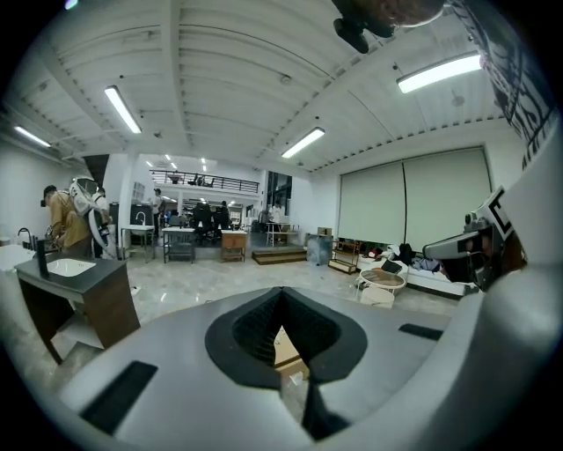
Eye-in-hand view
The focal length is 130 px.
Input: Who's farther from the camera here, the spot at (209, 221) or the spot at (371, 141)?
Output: the spot at (209, 221)
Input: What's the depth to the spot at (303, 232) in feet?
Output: 15.6 ft
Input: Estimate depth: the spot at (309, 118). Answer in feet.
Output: 6.3 ft
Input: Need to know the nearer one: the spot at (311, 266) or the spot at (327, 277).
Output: the spot at (327, 277)
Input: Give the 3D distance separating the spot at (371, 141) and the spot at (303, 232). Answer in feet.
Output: 11.3 ft
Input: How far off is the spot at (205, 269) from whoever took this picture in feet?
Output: 8.3 ft
